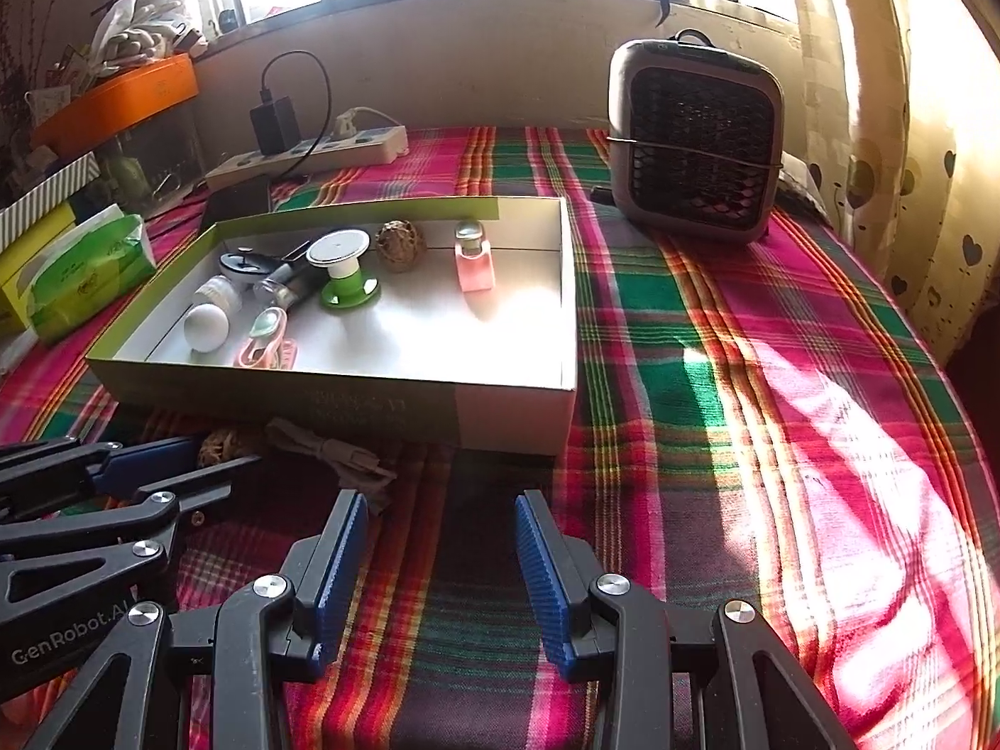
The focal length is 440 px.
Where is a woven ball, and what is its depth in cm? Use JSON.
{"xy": [402, 247], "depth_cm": 22.8}
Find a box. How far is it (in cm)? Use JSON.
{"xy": [437, 362], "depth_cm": 19.3}
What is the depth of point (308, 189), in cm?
38.0
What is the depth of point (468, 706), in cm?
9.9
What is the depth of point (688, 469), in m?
0.140
